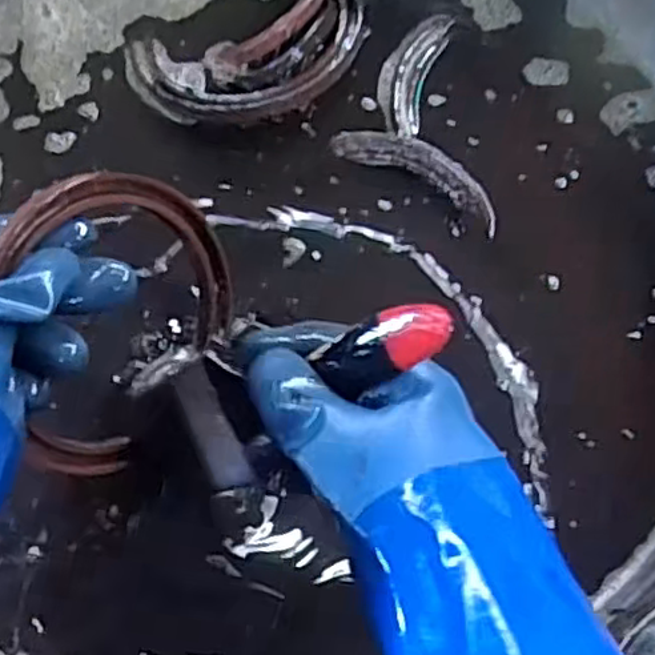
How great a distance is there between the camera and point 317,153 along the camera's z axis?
0.535 meters

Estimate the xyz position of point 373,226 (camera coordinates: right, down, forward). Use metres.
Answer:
(0.028, -0.061, 0.521)

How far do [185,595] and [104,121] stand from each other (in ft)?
0.962

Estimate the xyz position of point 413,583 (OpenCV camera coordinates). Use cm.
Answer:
(3.0, 9.0, 29.3)

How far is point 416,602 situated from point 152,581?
20.1 centimetres

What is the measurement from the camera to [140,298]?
19.26 inches

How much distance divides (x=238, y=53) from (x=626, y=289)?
0.917 ft

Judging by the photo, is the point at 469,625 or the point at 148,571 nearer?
the point at 469,625

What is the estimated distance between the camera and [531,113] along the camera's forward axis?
55.2 centimetres

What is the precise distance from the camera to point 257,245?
508mm

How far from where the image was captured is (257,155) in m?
0.532

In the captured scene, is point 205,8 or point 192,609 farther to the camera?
point 205,8

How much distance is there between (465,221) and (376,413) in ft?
0.734

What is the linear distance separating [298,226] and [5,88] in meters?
0.207

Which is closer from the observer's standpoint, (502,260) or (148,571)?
(148,571)

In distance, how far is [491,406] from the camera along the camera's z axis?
49.5cm

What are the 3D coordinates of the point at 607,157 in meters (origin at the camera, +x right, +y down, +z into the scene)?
(0.174, -0.105, 0.543)

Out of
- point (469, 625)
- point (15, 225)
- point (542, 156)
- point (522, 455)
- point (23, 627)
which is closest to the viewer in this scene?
point (469, 625)

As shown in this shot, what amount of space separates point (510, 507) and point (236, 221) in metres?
0.263

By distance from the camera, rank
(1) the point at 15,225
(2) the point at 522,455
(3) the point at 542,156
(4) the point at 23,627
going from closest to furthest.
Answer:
(1) the point at 15,225, (4) the point at 23,627, (2) the point at 522,455, (3) the point at 542,156

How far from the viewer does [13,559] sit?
0.435 m

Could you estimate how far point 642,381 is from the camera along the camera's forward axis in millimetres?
499

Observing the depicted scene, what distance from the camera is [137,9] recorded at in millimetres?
555
